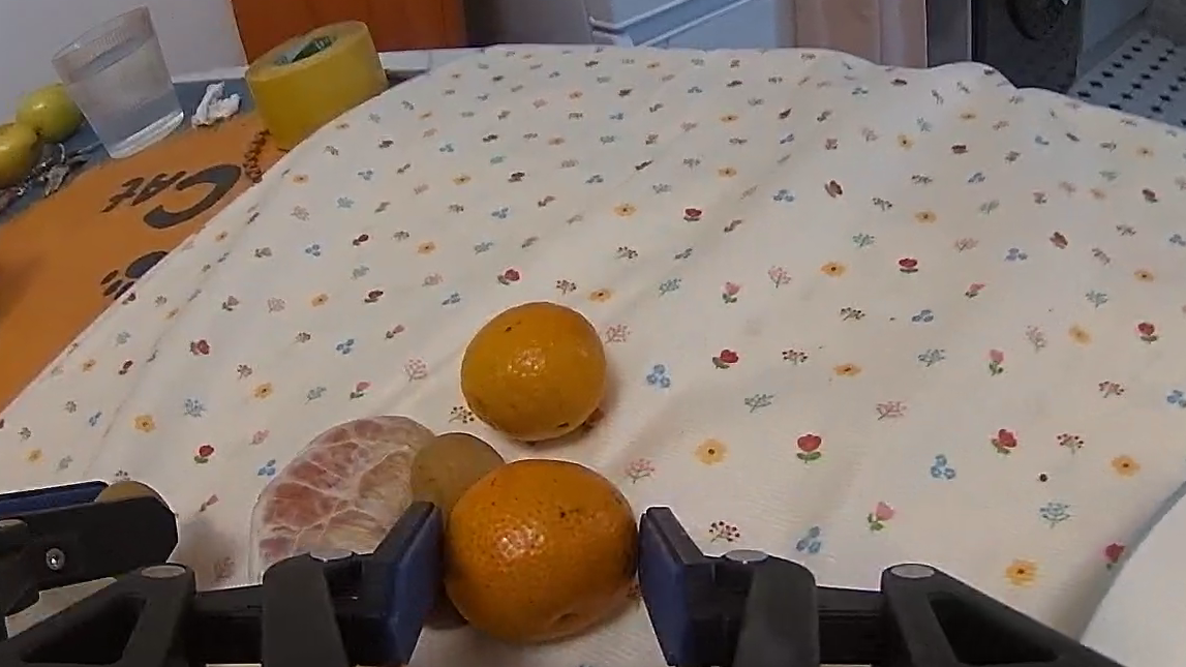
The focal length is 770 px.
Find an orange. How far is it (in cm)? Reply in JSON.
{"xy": [542, 538], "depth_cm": 13.4}
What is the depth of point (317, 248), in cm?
32.3
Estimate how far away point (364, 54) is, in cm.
41.4
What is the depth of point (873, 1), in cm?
96.8
